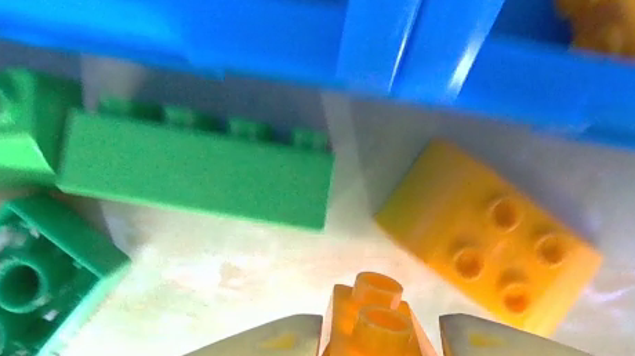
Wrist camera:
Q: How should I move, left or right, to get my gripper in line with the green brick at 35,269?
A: Left.
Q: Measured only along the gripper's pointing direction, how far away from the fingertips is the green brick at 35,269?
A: Roughly 3.6 centimetres.
